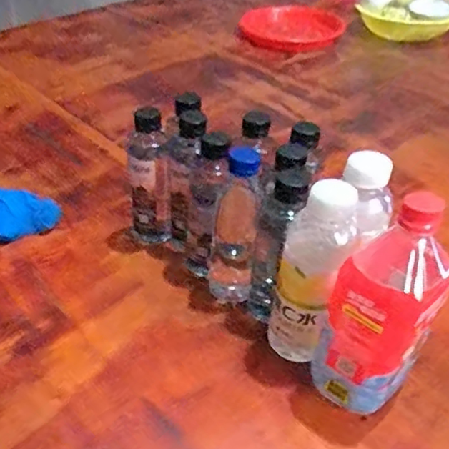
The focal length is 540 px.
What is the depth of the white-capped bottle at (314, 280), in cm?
51.7
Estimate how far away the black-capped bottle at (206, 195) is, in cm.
64.1
